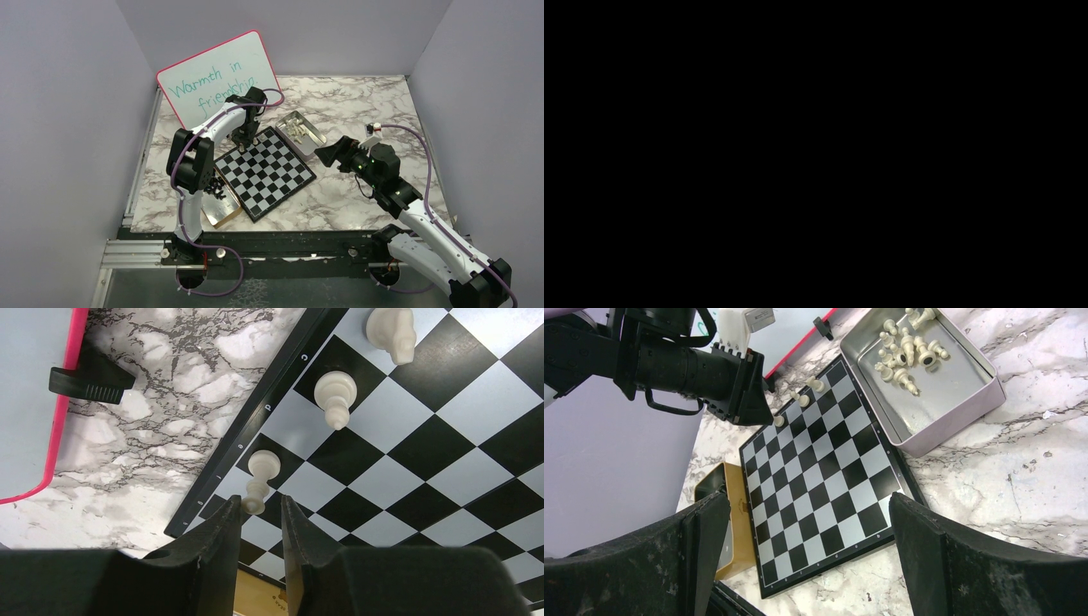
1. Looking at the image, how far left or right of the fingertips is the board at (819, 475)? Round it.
right: 0.01 metres
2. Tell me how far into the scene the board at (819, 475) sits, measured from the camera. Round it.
0.39 metres
